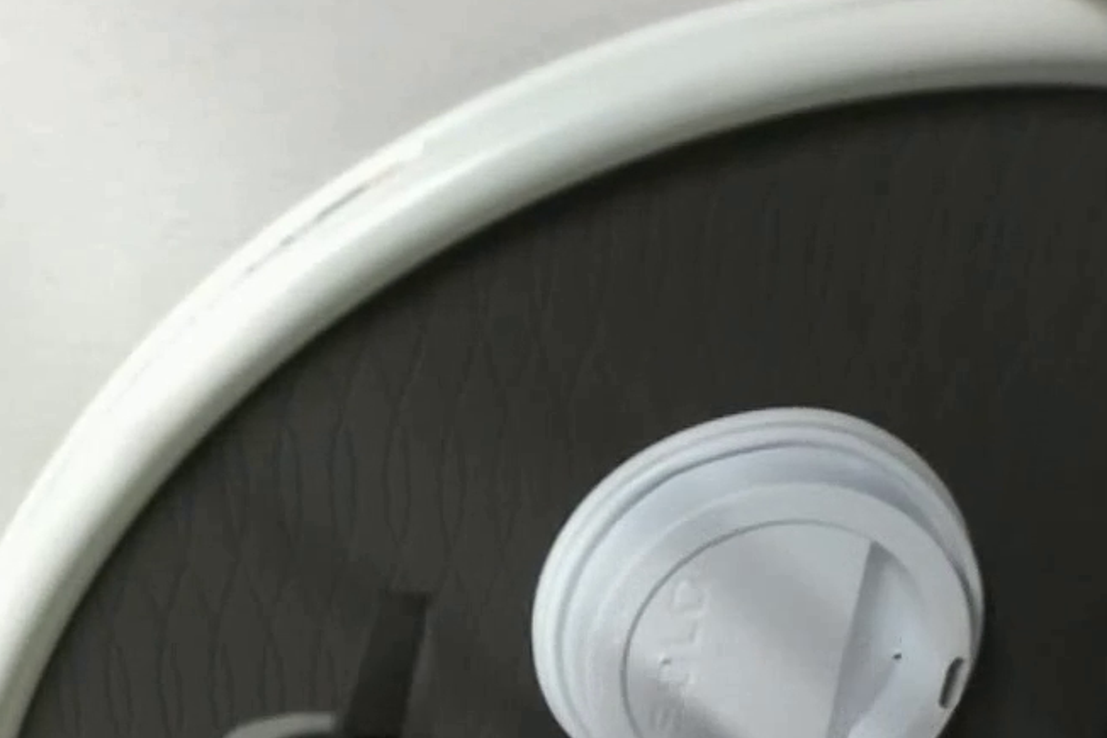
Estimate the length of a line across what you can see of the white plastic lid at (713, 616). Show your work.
Physical size ≈ 8.7 cm
Opposite edges: (533, 616), (980, 616)
Apparent size = 980 - 533 = 447 px
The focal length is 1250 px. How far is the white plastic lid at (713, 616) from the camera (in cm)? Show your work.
Depth = focal length * physical size / apparent size = 1250 * 8.7 / 447 = 24.3 cm
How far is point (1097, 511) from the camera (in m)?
0.25
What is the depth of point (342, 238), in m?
0.22
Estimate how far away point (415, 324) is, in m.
0.23
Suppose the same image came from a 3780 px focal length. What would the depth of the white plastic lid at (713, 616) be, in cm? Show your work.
Depth = focal length * physical size / apparent size = 3780 * 8.7 / 447 = 73.6 cm
